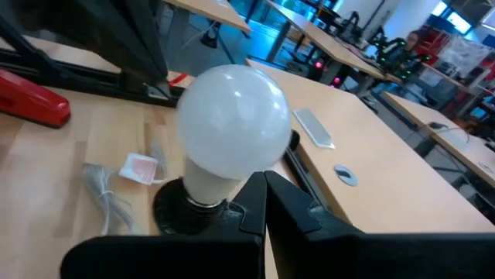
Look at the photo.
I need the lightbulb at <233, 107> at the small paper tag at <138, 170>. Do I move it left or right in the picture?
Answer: Left
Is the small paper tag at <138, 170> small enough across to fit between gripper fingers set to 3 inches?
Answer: Yes
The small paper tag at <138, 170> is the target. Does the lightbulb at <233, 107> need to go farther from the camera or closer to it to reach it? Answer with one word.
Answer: Farther
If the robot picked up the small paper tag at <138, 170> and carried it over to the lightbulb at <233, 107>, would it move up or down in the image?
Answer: Up
